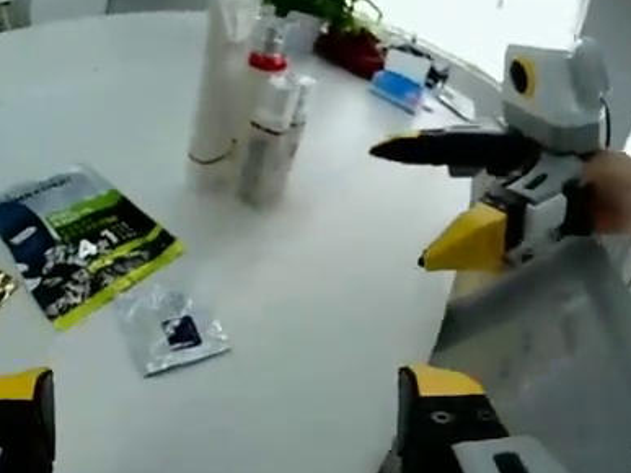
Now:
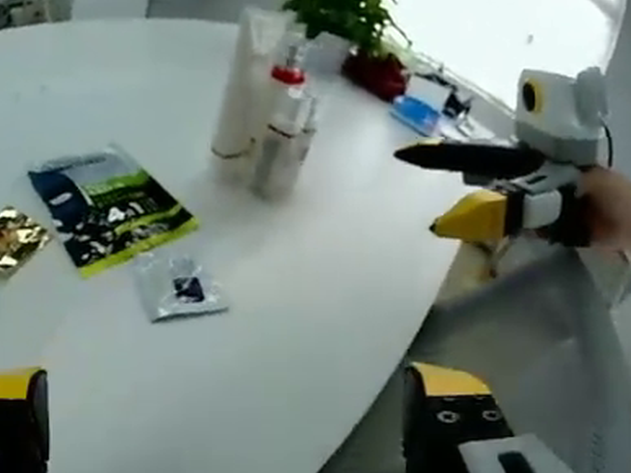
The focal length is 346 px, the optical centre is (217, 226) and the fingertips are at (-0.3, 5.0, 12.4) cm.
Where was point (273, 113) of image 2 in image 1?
[255, 108]
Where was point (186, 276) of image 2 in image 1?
[176, 316]
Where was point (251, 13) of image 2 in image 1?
out of view
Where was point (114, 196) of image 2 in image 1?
[83, 225]
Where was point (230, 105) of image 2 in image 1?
[206, 102]
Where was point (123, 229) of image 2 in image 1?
[97, 265]
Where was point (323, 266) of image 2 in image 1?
[328, 280]
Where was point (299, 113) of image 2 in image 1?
[286, 106]
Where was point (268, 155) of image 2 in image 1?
[255, 157]
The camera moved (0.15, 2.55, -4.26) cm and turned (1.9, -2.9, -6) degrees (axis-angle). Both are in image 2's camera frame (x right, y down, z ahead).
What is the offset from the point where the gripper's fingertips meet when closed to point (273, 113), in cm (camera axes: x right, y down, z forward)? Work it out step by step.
Same point in image 1: (255, 108)
Lens distortion: too large to triangulate
Depth ≈ 31.9 cm
Right of the camera ≈ 5.4 cm
Down from the camera ≈ -10.9 cm
From the fingertips = (right, down, depth) − fingertips = (5.4, -10.9, 31.9) − (-0.3, 5.0, 12.4) = (5.7, -15.9, 19.5) cm
Would the fingertips close on that exact spot? no
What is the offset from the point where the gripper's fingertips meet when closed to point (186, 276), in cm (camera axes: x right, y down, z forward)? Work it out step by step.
Same point in image 1: (176, 316)
Lens distortion: small
With the camera's turn undone = (176, 316) rotated by (-1.9, 2.9, 6) degrees = (184, 324)
Parallax in y = 324 − 276 = 48 px
Pixels from centre = 324 − 226 = 98 px
Depth = (focal length × move down − pixels from centre × move ahead) ÷ parallax = (346 × 2.55 − 98 × (-4.26)) ÷ 48 = (882.3 − (-417.48)) ÷ 48 = 1299.78 ÷ 48 = 27.1 cm
Right of the camera = (x − centre x) × depth ÷ focal length = (186 − 217) × 27.1 ÷ 346 = -2.4 cm
Down from the camera = (y − centre y) × depth ÷ focal length = (276 − 226) × 27.1 ÷ 346 = 3.9 cm
From the fingertips = (right, down, depth) − fingertips = (-2.4, 3.9, 27.1) − (-0.3, 5.0, 12.4) = (-2.1, -1.1, 14.7) cm
Would the fingertips close on that exact spot? no
